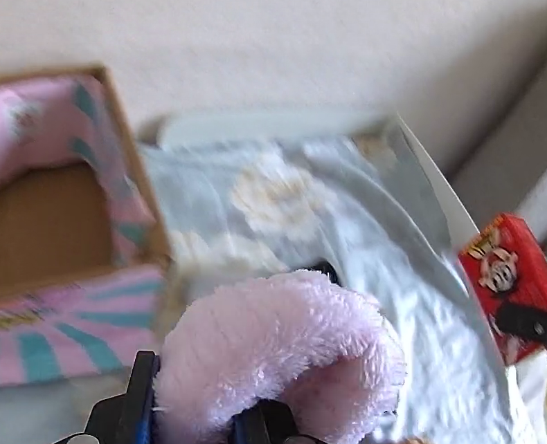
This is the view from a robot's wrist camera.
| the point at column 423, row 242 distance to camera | 0.401 meters |
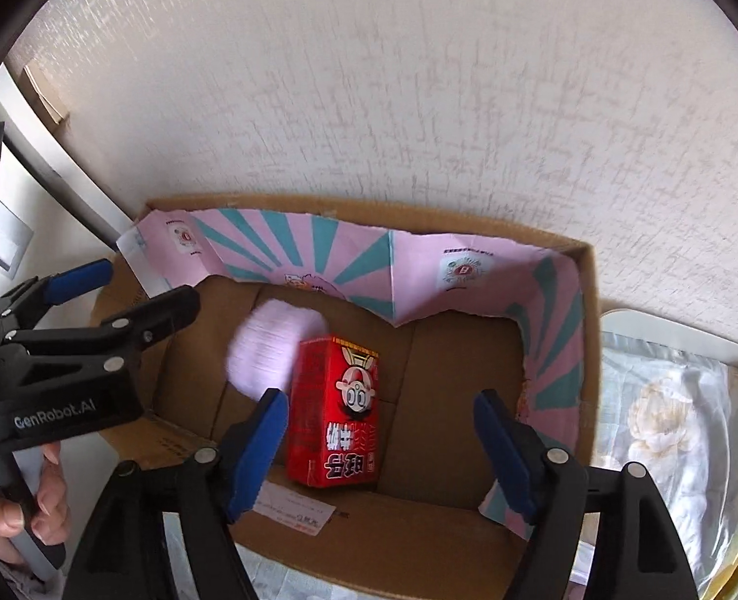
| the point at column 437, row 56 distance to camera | 0.077 meters |
